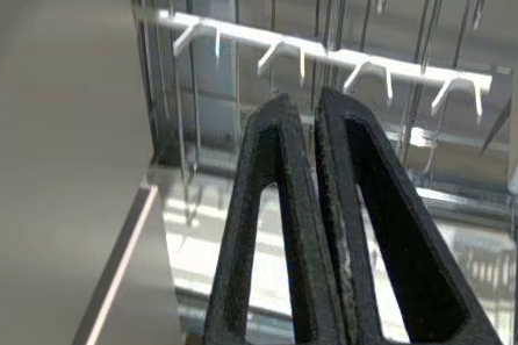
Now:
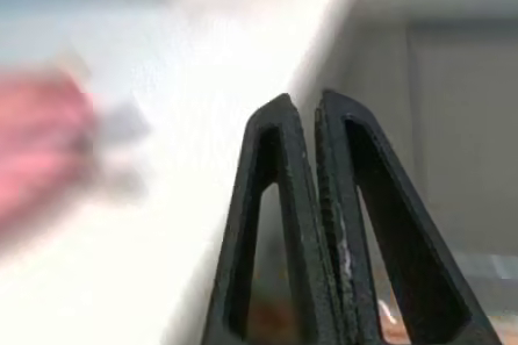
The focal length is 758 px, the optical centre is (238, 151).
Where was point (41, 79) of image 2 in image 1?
out of view
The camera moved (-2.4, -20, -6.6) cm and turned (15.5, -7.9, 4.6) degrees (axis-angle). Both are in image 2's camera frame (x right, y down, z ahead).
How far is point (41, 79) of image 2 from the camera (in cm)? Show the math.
In image 1: out of view, so can't triangulate
Depth ≈ 49.4 cm
